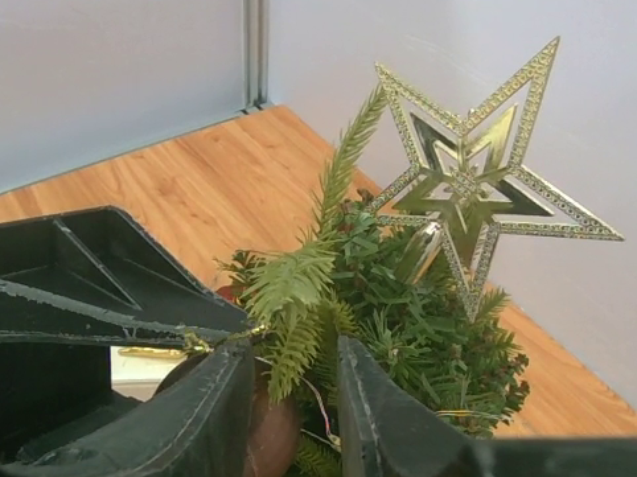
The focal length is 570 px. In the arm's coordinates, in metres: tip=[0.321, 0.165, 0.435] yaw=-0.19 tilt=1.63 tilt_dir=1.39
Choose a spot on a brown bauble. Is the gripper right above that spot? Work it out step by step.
Brown bauble: pixel (270, 461)
Where the gripper would land: (288, 398)
Offset right in the picture: about -0.003 m
Offset up in the picture: about -0.010 m
Picture right, in the arm's axes = (cos(yaw), sin(yaw)) = (cos(-0.19), sin(-0.19)) = (0.982, -0.189)
Picture up, in the arm's axes = (-sin(yaw), cos(yaw)) = (0.189, 0.982)
Move = offset right * picture right + offset up * picture up = -0.003 * (0.982, -0.189) + (-0.010) * (0.189, 0.982) = (-0.005, -0.009) m
New position = tip + move = (0.321, 0.165) + (-0.005, -0.009) = (0.316, 0.156) m
Distance to move = sqrt((-0.005)^2 + (-0.009)^2) = 0.010 m
Lined up (within 0.02 m)? 0.010 < 0.02, so yes
